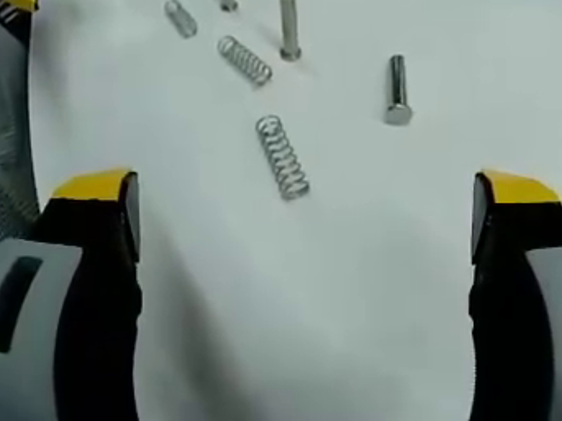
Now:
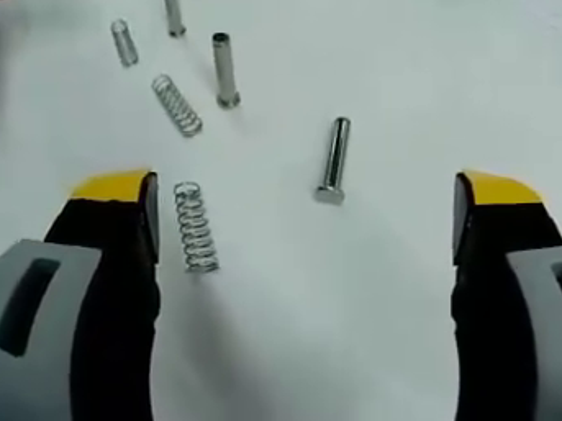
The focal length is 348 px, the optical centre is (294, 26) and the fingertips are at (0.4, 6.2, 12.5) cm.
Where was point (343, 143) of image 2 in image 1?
[402, 73]
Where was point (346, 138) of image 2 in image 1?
[403, 70]
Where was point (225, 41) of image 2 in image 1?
out of view
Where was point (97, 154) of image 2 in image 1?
[168, 115]
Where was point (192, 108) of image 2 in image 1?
[261, 60]
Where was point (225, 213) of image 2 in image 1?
[306, 144]
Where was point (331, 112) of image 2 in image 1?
[385, 54]
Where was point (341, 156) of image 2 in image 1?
[402, 82]
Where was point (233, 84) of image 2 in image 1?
[296, 37]
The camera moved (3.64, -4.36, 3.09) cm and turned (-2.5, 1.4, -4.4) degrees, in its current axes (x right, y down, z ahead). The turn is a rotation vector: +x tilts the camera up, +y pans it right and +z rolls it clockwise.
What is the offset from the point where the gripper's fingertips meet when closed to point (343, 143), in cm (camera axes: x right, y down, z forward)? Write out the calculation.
In image 1: (402, 73)
Lens distortion: small
Corrected for the turn = (402, 73) rotated by (2.5, -1.4, 4.4) degrees = (389, 65)
Shift in y = 65 - 143 = -78 px
Pixels from centre = 65 - 26 = 39 px
Depth = (focal length * move down - pixels from centre * move ahead) / shift = (348 * (-4.36) - 39 * 3.09) / (-78) = (-1517.28 - 120.51) / (-78) = -1637.79 / (-78) = 21.0 cm
Right of the camera ~ 3.1 cm
Down from the camera ~ 7.4 cm
From the fingertips = (right, down, depth) - fingertips = (3.1, 7.4, 21.0) - (0.4, 6.2, 12.5) = (2.7, 1.2, 8.5) cm
Between the fingers? no
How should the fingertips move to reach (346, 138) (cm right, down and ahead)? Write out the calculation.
In image 1: (403, 70)
Lens distortion: small
Corrected for the turn = (403, 70) rotated by (2.5, -1.4, 4.4) degrees = (390, 62)
Shift in y = 62 - 138 = -76 px
Pixels from centre = 62 - 26 = 36 px
Depth = (focal length * move down - pixels from centre * move ahead) / shift = (348 * (-4.36) - 36 * 3.09) / (-76) = (-1517.28 - 111.24) / (-76) = -1628.52 / (-76) = 21.4 cm
Right of the camera ~ 3.4 cm
Down from the camera ~ 7.2 cm
From the fingertips = (right, down, depth) - fingertips = (3.4, 7.2, 21.4) - (0.4, 6.2, 12.5) = (3.0, 1.0, 8.9) cm
Between the fingers? no
